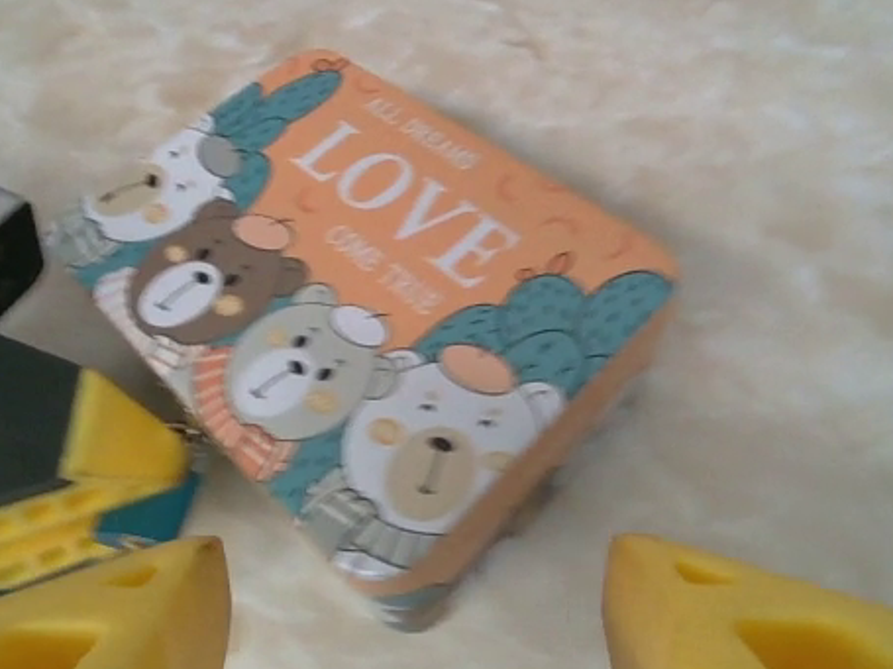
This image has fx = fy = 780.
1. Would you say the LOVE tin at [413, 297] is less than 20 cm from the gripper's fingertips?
yes
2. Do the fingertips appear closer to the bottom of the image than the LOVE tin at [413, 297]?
yes
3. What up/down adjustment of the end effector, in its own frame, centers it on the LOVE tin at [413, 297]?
3.0 cm down
